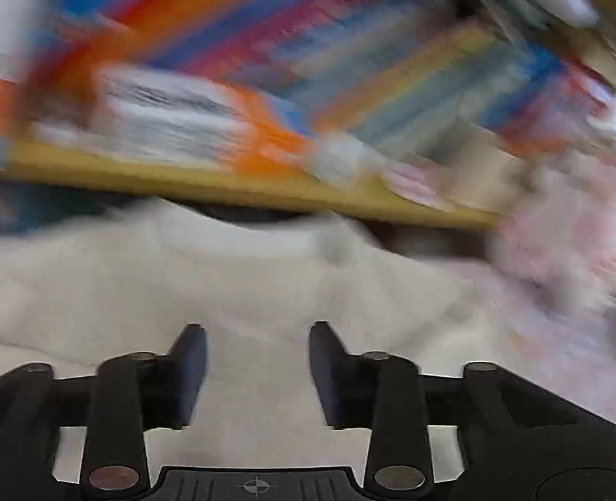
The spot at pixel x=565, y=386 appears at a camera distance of 43 centimetres.
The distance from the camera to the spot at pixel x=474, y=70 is 43 centimetres.
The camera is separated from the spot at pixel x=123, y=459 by 6 centimetres.
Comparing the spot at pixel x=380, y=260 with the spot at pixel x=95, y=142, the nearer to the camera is the spot at pixel x=95, y=142.
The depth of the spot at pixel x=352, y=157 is 38 centimetres.
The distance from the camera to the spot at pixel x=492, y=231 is 52 centimetres.
